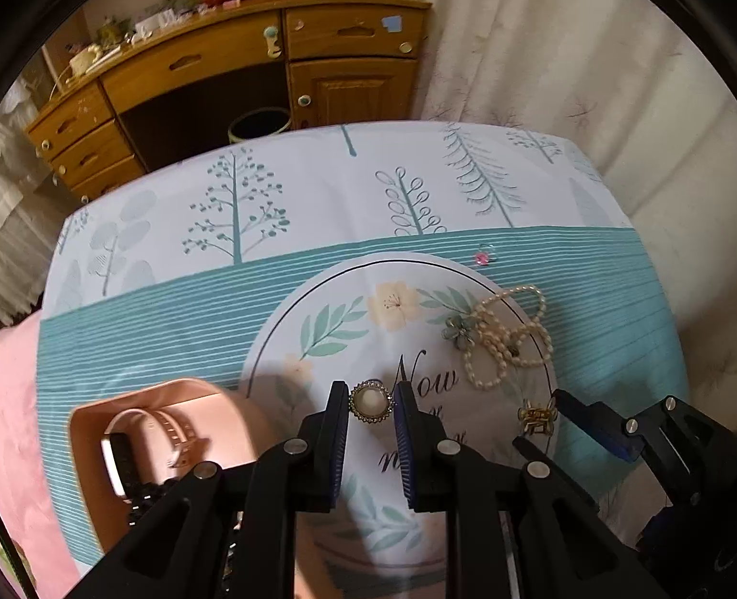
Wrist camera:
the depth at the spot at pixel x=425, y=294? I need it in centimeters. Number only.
18.6

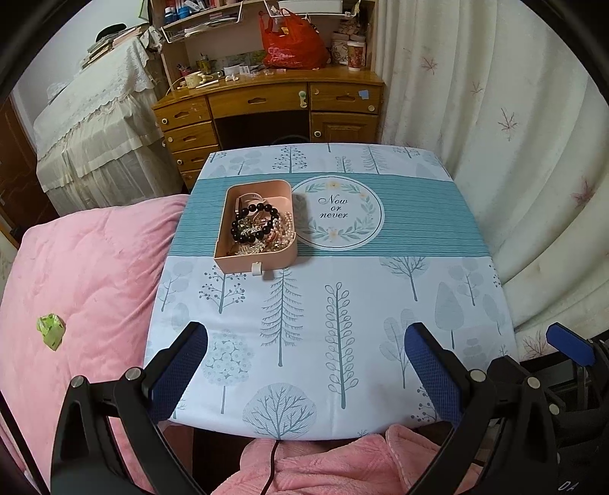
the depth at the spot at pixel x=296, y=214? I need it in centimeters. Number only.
45.3

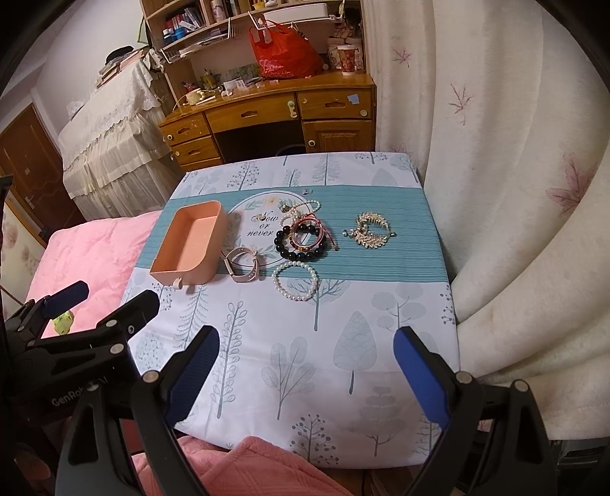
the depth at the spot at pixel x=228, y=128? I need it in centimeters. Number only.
102.2

